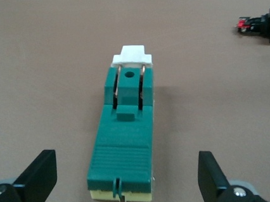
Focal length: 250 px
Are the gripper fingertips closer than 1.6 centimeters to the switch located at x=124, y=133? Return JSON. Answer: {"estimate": false}
